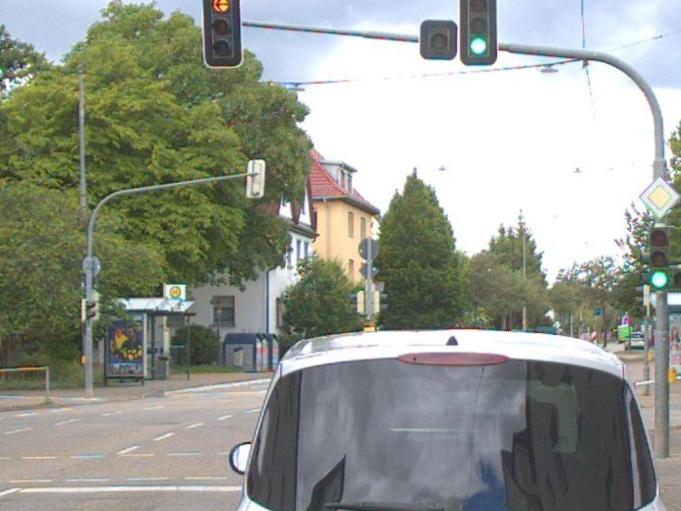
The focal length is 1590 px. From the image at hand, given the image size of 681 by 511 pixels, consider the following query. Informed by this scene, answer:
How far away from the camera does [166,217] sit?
2477 inches

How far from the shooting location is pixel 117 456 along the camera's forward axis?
75.5 ft

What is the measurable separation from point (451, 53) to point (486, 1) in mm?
812

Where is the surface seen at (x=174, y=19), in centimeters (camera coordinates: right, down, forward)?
(-741, -1012, 7296)

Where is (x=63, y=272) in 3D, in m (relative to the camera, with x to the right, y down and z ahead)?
(-9.24, 0.57, 54.04)

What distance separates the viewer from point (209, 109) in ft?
212

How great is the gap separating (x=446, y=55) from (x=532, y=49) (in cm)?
117

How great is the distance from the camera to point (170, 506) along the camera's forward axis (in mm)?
15479

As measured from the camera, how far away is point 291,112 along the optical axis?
232 feet

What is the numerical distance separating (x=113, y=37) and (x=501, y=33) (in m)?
52.7

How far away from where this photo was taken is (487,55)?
70.0 feet

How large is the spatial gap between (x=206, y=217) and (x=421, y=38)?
41585mm

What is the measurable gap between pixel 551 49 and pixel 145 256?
104ft

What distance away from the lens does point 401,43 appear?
21.7 meters

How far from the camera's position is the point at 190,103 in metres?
68.0

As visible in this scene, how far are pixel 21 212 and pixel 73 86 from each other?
1319 centimetres

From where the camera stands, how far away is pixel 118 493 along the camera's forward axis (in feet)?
55.6

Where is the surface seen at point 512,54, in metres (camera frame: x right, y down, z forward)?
(2.33, -2.58, 21.47)
